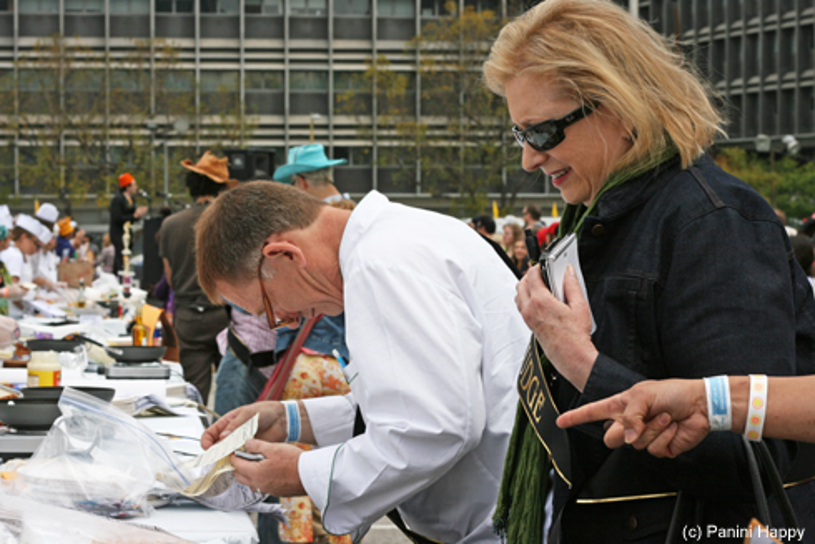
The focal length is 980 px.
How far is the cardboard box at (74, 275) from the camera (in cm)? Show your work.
Edges: (58, 273), (93, 273)
Physical size ≈ 38.1 cm
Size in the image = 93 − 58 = 35 px
Distance = focal length × physical size ÷ size in the image = 980 × 38.1 ÷ 35 = 1066.8 cm
